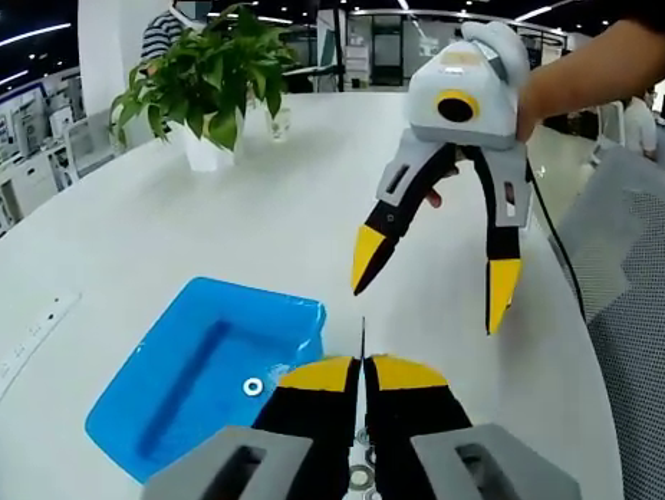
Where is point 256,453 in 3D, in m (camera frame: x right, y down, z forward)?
(-0.018, 0.047, 0.057)

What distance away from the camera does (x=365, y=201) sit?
45.2cm

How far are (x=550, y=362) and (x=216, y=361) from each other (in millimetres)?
282

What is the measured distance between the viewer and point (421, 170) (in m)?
0.211

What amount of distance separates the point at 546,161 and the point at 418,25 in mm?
4013

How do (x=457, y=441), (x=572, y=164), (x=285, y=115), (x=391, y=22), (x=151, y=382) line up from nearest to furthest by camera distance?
(x=457, y=441) < (x=151, y=382) < (x=285, y=115) < (x=572, y=164) < (x=391, y=22)

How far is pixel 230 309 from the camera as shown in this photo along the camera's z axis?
0.817 feet

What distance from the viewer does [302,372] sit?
0.097 m

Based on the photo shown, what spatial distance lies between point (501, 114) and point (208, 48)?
548 millimetres

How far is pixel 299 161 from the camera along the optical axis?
618 mm

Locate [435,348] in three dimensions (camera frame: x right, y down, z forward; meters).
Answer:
(0.084, 0.083, 0.233)

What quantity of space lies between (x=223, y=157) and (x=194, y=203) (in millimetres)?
162

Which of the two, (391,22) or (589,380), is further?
(391,22)

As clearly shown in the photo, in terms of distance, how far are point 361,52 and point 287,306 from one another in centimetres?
660.4

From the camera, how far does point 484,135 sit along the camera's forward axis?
17.3 centimetres

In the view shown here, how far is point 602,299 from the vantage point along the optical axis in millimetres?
242

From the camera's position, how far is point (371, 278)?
0.724 feet

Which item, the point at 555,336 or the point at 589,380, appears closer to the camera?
the point at 589,380

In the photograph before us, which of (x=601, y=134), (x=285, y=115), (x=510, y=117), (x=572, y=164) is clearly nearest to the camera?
(x=510, y=117)

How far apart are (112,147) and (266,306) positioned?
2.578 metres

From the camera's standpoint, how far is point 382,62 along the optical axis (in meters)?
5.345

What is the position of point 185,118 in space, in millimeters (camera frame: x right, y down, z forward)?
(-260, -219, 448)

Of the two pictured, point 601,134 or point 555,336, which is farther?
point 601,134
